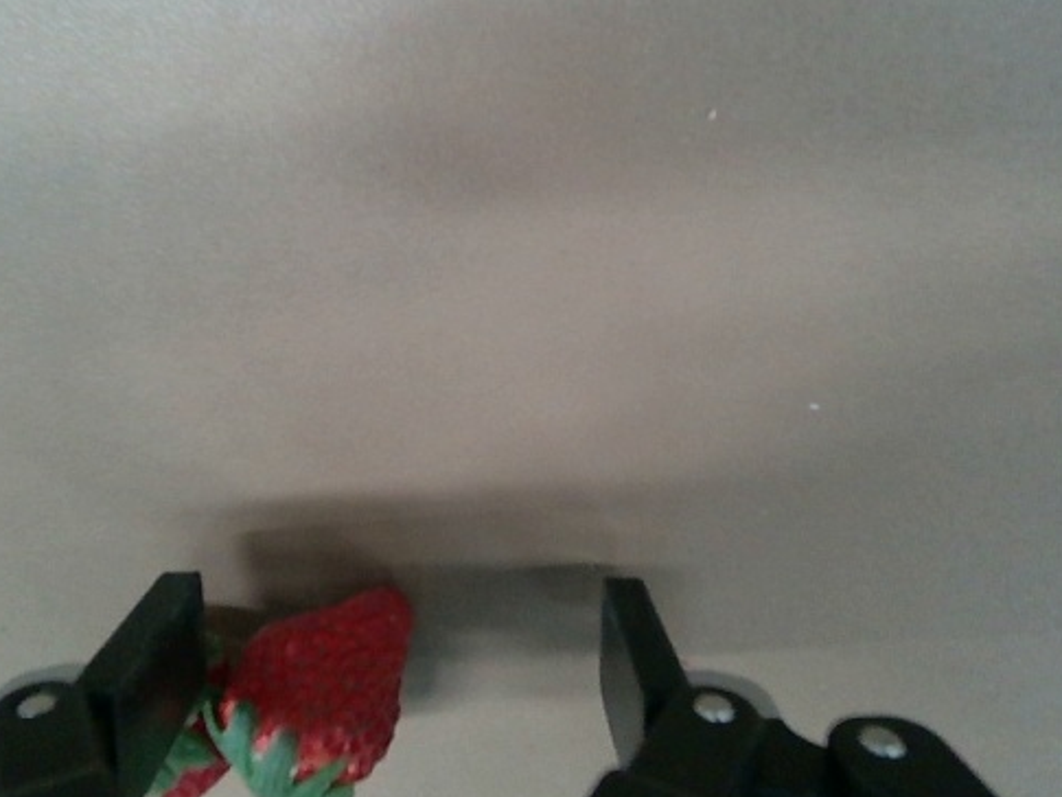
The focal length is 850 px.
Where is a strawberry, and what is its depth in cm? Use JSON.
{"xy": [312, 703], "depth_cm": 13.8}
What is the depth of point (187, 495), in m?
0.157
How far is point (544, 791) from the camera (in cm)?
17.2
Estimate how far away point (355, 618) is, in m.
0.148
